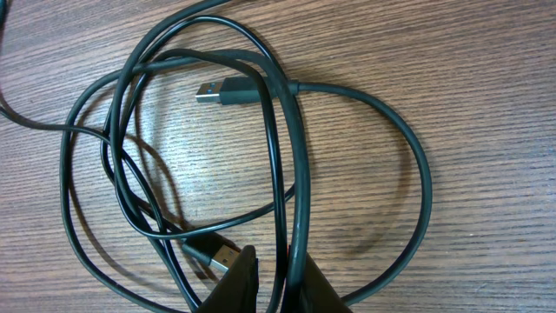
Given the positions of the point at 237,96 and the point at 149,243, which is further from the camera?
the point at 149,243

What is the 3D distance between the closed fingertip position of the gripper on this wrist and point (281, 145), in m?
0.060

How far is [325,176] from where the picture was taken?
136 mm

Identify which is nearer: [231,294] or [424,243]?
[231,294]

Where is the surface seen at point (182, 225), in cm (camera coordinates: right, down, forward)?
(-5.1, 3.8, 15.2)

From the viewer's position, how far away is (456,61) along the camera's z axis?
0.123 meters

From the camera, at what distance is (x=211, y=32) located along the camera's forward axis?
0.479ft

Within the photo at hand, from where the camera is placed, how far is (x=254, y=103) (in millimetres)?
142

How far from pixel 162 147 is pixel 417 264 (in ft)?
0.460

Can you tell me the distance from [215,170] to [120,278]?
0.285ft

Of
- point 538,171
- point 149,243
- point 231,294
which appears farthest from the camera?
point 149,243

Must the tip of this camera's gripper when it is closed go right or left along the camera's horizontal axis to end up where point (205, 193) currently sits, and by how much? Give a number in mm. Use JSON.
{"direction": "left", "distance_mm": 37}

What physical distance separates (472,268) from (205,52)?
15.8 centimetres

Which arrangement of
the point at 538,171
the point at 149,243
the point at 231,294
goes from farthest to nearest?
the point at 149,243
the point at 538,171
the point at 231,294

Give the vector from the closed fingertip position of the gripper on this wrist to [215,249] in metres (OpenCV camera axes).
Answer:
(-0.030, 0.014, 0.050)

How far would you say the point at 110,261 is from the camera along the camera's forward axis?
0.532ft

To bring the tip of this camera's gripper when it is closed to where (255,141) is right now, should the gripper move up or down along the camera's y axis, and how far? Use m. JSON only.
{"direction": "up", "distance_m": 0.042}

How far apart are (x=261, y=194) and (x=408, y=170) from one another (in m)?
0.071

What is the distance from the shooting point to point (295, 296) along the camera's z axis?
6.5 cm

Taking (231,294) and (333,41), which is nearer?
(231,294)

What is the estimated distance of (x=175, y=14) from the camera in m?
0.146

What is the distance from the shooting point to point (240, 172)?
0.475ft

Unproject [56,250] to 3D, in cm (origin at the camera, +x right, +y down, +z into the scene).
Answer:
(-13.3, 5.8, 17.0)

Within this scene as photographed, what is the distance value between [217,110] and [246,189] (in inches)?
1.71

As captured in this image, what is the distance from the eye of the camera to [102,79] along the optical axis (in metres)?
0.157

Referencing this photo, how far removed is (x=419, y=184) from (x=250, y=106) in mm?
88

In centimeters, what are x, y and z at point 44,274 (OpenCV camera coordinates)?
(-14.2, 7.3, 17.2)
